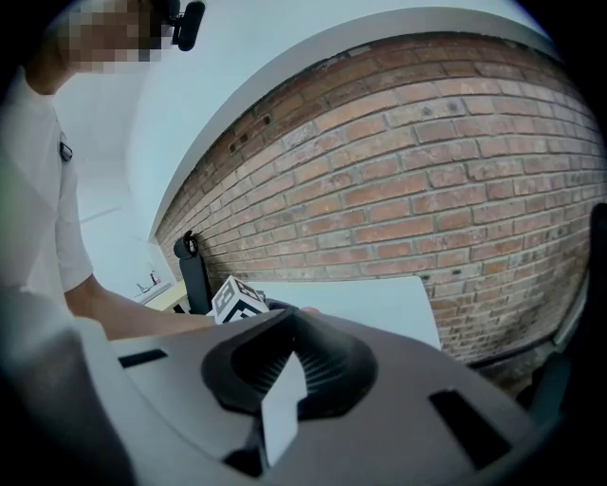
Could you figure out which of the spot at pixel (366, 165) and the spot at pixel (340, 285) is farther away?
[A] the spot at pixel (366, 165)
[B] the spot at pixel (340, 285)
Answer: B
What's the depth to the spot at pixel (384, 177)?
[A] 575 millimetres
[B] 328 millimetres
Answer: B
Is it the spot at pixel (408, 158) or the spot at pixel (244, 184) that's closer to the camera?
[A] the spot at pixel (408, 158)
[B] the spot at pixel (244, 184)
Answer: A
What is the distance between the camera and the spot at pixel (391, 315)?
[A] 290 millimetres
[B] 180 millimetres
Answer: A
